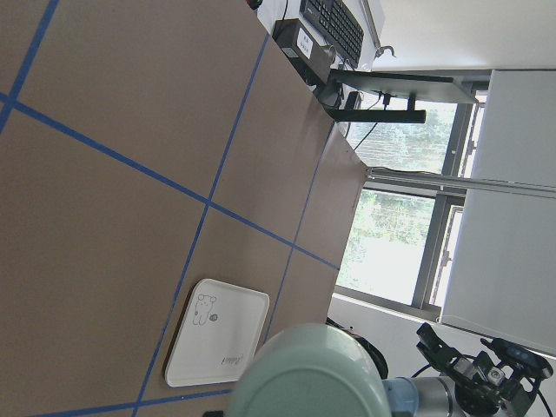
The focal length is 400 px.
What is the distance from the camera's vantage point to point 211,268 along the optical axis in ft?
2.811

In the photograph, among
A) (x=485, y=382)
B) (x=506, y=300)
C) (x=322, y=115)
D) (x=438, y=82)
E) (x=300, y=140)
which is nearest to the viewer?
(x=485, y=382)

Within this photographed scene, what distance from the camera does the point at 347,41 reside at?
1421 mm

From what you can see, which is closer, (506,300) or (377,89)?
(377,89)

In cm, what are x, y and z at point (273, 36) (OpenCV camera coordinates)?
(-1.3, -46.0, 106.9)

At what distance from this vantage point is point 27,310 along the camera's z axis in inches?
21.38

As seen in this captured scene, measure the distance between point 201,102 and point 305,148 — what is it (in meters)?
0.420

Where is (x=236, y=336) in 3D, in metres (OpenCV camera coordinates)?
(-0.100, 0.306, 0.976)

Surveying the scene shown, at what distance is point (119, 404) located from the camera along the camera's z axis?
706mm

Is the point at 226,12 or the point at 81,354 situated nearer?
the point at 81,354

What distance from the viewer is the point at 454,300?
7.819 feet

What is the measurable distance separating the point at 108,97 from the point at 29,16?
5.35 inches

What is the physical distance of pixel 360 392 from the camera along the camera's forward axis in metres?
0.159

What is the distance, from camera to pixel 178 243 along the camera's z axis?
762mm

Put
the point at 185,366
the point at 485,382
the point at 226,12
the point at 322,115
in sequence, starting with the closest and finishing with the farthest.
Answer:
the point at 485,382, the point at 226,12, the point at 185,366, the point at 322,115

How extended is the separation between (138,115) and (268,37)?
0.388 metres

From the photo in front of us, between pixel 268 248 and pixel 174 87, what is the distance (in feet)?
1.608

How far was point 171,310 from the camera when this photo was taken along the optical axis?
2.545 feet

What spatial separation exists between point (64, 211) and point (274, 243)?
577mm

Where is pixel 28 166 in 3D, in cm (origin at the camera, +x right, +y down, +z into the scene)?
(-31.8, -5.6, 51.3)

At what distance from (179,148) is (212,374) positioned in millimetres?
525

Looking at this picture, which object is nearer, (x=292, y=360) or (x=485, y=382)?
(x=292, y=360)

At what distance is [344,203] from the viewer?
1.406 m
